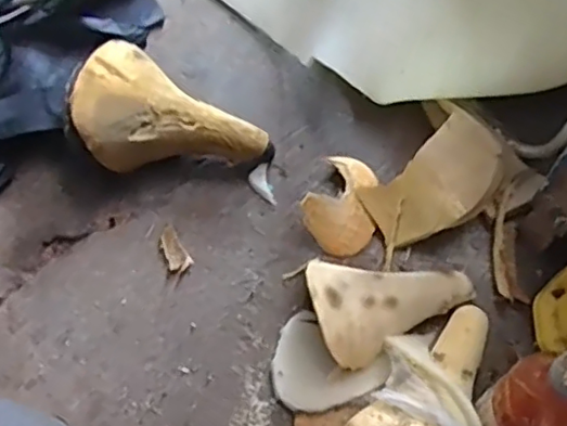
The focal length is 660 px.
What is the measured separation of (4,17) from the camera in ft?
2.885

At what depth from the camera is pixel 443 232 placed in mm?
767

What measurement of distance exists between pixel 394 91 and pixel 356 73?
4.9 cm

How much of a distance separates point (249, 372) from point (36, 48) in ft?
1.560

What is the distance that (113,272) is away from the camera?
0.768 meters

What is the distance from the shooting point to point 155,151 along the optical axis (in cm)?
78.1

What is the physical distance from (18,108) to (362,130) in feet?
1.401

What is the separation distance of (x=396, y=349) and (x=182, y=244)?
0.886 ft

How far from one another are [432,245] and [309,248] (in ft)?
0.472

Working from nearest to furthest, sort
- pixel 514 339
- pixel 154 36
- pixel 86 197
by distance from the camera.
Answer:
pixel 514 339 → pixel 86 197 → pixel 154 36

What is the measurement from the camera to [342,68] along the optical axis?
0.778m

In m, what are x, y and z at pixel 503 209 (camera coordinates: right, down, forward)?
(0.256, -0.004, 0.763)

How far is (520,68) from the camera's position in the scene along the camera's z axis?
2.523 ft

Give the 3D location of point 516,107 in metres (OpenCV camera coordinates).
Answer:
(0.294, -0.132, 0.825)

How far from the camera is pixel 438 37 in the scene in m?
0.749

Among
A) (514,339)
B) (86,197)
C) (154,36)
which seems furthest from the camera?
(154,36)

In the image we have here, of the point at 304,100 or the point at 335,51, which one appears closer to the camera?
the point at 335,51

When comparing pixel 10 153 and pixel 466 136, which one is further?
pixel 10 153

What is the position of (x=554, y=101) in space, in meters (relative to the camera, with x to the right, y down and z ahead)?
(0.335, -0.138, 0.806)

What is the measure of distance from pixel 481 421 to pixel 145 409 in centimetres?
33.9

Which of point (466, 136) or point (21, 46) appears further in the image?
point (21, 46)

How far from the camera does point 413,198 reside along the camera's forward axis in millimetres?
752

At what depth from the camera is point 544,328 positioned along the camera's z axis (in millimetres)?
713
